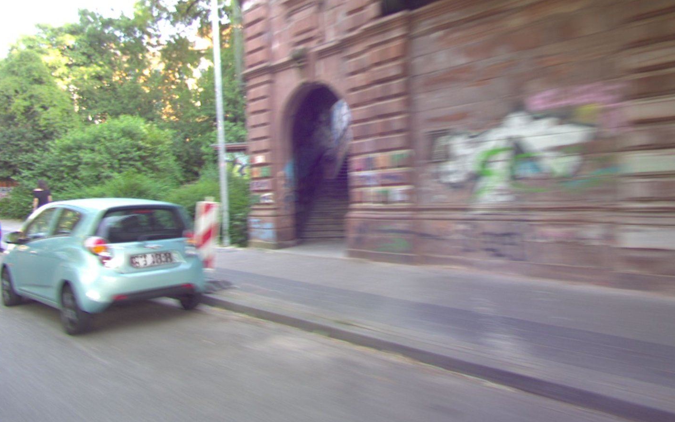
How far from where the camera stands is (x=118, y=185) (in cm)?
1722

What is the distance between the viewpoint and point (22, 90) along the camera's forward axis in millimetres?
23432

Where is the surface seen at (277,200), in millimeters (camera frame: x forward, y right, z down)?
(11306, -1413, -247)

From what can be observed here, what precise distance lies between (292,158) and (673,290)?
8.38 metres

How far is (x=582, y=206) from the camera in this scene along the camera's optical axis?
626 cm

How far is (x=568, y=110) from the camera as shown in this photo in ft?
20.8

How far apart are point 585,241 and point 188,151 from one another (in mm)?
27988

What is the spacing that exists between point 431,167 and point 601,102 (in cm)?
283

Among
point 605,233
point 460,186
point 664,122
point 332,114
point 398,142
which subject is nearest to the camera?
point 664,122

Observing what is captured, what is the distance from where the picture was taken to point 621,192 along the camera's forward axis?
233 inches

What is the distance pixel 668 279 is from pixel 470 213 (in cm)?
286

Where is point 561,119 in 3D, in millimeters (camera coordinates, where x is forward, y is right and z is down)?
(6431, 3153, -1249)

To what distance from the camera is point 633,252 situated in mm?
5692

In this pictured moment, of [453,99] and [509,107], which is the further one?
[453,99]

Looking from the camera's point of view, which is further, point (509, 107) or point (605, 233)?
point (509, 107)

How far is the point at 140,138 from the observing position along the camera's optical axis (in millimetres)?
20972

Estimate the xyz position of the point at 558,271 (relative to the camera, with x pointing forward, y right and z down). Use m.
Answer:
(6.48, 3.10, 0.83)

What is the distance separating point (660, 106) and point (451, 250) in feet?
11.7

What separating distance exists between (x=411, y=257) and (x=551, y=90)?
343cm

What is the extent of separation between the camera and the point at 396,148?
27.4 feet

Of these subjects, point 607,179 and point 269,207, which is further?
point 269,207

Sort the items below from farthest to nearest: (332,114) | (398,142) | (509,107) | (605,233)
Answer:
1. (332,114)
2. (398,142)
3. (509,107)
4. (605,233)

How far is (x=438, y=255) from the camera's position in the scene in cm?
790
